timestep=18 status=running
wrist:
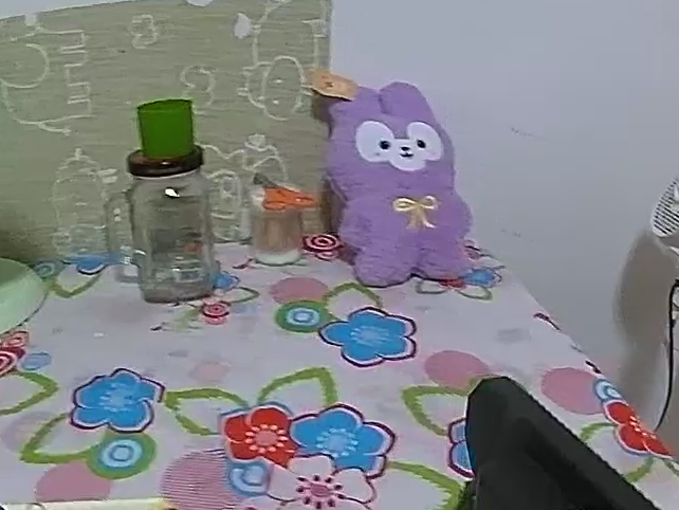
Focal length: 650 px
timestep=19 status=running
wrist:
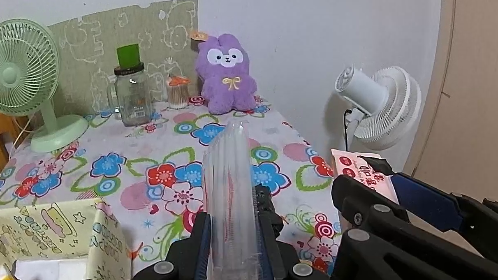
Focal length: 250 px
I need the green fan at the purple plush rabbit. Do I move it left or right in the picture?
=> right
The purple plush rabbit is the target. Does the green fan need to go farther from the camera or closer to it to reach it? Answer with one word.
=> farther
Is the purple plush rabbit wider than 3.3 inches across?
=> yes
